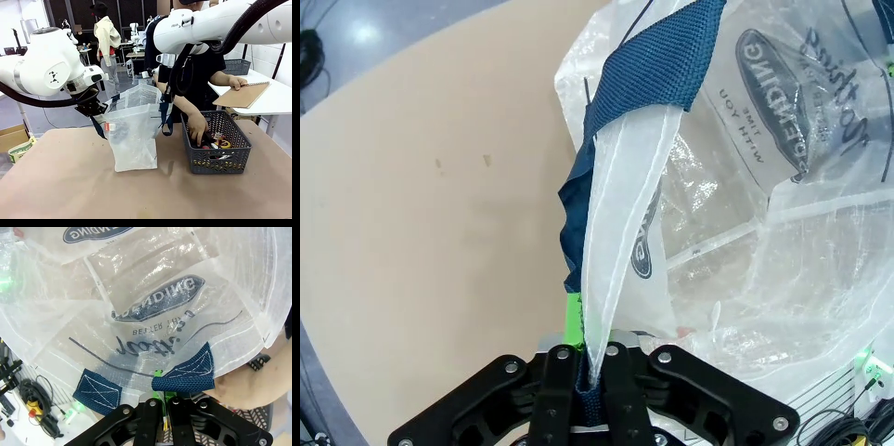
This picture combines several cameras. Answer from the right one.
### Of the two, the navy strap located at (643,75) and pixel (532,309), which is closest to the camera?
navy strap located at (643,75)

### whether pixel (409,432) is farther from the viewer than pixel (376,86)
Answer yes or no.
no

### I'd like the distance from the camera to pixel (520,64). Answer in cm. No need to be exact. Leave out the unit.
35

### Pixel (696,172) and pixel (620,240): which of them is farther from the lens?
pixel (696,172)

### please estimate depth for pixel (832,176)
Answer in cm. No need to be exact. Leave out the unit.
23

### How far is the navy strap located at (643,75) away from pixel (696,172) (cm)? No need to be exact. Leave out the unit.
28

